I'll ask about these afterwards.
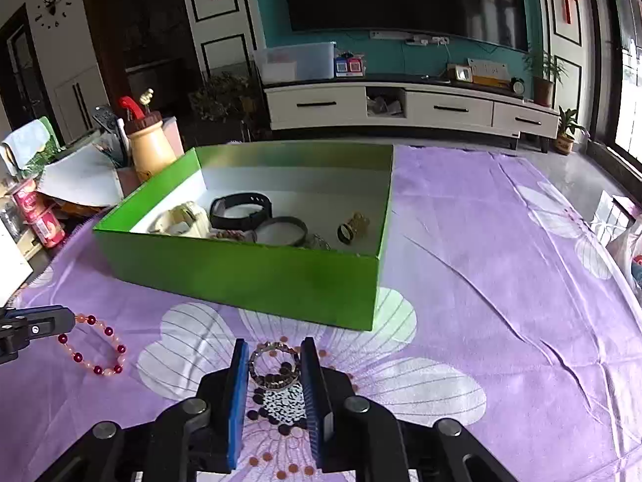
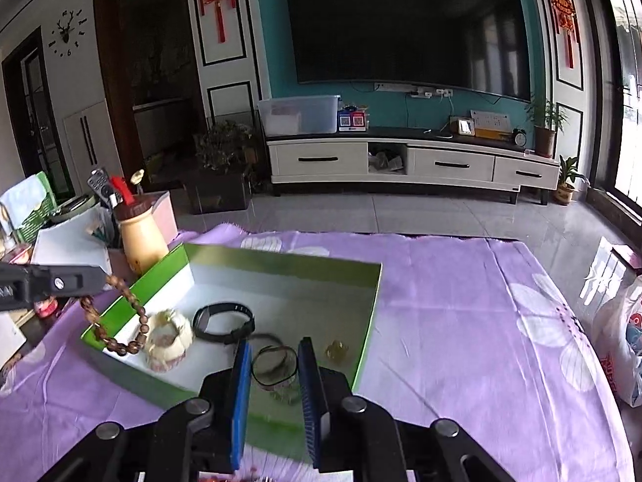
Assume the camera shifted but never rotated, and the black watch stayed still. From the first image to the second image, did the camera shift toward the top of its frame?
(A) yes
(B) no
A
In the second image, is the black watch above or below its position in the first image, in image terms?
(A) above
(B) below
B
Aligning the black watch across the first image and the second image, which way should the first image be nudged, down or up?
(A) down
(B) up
A
